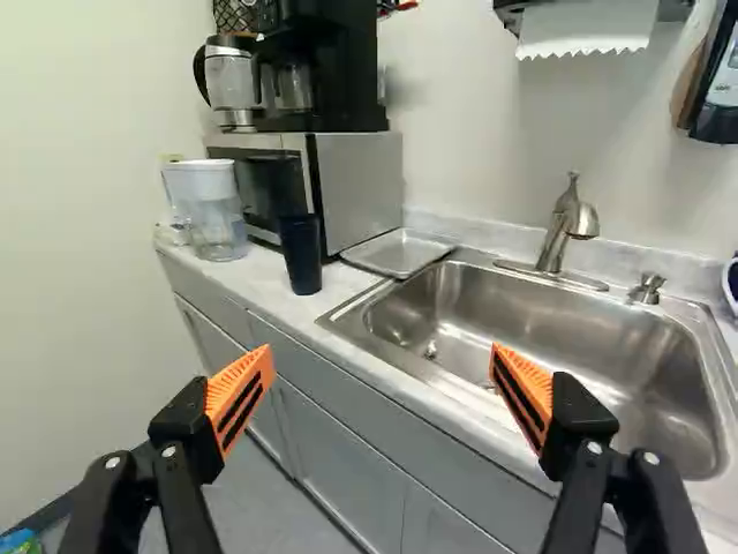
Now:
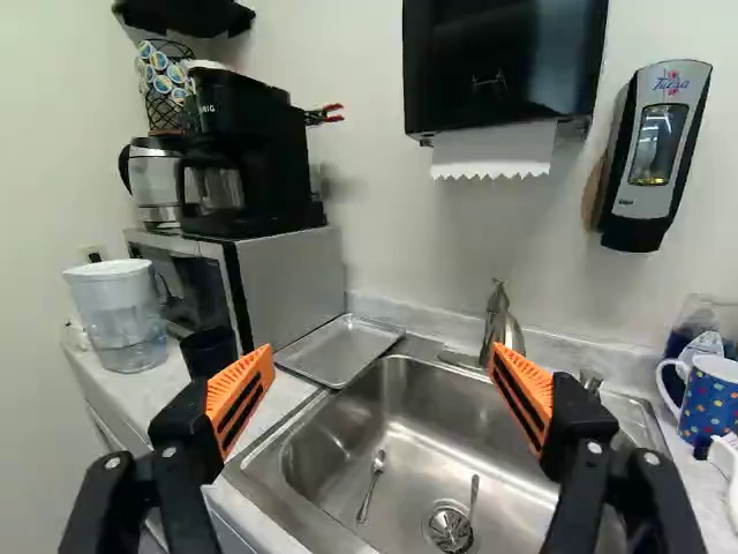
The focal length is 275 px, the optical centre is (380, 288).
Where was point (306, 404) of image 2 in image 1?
[376, 287]
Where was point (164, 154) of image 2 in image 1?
[238, 53]
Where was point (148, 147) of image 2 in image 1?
[223, 45]
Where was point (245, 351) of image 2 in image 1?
[320, 243]
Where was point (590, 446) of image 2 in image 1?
on the gripper
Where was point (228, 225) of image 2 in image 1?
[305, 119]
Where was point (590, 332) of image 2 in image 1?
[658, 241]
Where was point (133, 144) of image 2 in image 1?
[208, 44]
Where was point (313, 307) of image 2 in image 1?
[374, 215]
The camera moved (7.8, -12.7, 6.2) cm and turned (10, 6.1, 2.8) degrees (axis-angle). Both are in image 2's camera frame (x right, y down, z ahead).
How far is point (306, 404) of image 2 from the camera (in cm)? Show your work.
Match in image 1: (376, 287)
Lens distortion: small
Without the rotation = (376, 287) rotated by (-10, -6.1, -2.8) degrees = (347, 337)
Disparity in y = 337 - 404 = -67 px
Pixels from centre = 337 - 288 = 49 px
Depth = (focal length × move down - pixels from centre × move ahead) / disparity = (275 × (-12.7) - 49 × 6.2) / (-67) = (-3492.5 - 303.8) / (-67) = -3796.3 / (-67) = 56.7 cm
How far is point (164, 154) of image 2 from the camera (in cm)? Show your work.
Match in image 1: (238, 53)
Lens distortion: small
Without the rotation = (238, 53) rotated by (-10, -6.1, -2.8) degrees = (209, 122)
Disparity in x = 209 - 164 = 45 px
Pixels from centre = 209 - 380 = -171 px
Depth = (focal length × move right - pixels from centre × move ahead) / disparity = (275 × 7.8 - (-171) × 6.2) / 45 = (2145 - (-1060.2)) / 45 = 3205.2 / 45 = 71.2 cm
